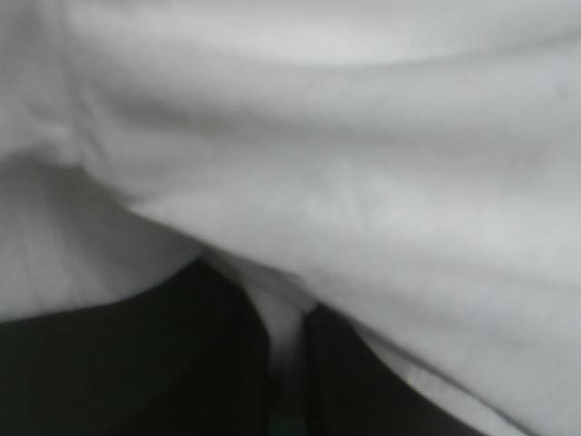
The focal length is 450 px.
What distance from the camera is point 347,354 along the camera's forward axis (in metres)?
0.081

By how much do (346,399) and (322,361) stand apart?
0.042 feet

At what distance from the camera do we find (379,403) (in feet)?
0.216

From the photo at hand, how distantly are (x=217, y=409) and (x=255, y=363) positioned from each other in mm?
15

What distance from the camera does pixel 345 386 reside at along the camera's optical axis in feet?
0.234

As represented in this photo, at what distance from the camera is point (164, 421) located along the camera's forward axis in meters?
0.061

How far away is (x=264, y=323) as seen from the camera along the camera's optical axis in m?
0.092

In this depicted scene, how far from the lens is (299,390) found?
101 millimetres

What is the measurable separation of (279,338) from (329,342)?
0.053ft

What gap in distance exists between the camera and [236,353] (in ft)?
0.267

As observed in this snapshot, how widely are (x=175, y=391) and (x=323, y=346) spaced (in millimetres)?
28

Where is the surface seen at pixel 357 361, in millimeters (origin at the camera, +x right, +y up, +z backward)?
(12, -29, -79)

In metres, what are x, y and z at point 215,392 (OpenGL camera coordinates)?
(-0.011, -0.030, -0.069)

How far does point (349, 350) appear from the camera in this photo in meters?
0.083

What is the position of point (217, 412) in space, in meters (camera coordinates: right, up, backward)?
(-0.010, -0.031, -0.064)

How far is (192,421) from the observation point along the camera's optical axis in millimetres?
61
